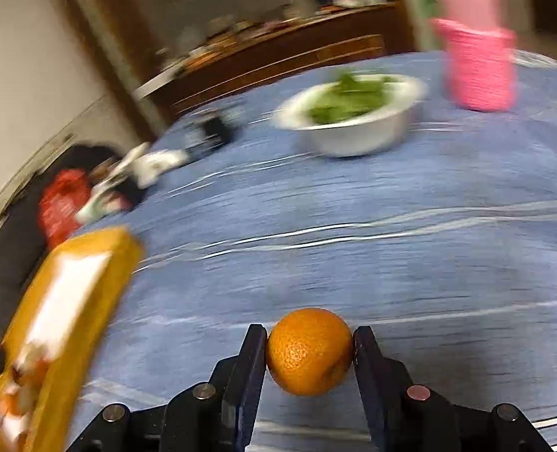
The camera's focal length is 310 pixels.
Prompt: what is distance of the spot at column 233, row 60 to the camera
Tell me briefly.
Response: The depth of the spot at column 233, row 60 is 110.2 cm.

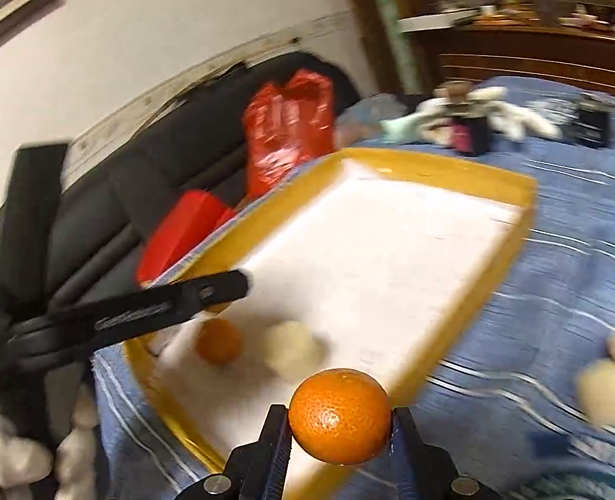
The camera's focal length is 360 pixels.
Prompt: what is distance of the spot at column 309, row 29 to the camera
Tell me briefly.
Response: The depth of the spot at column 309, row 29 is 152.4 cm.

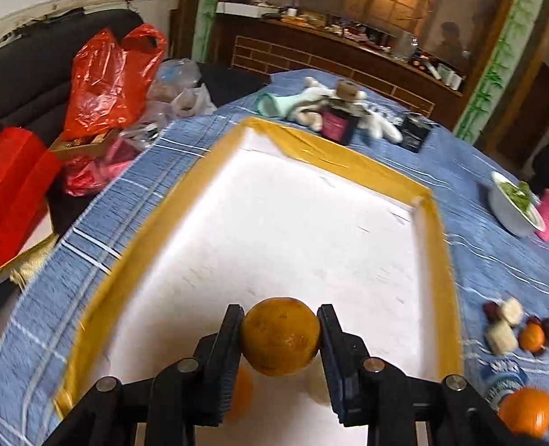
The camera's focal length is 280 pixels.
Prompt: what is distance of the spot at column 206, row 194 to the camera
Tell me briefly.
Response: The depth of the spot at column 206, row 194 is 24.6 cm.

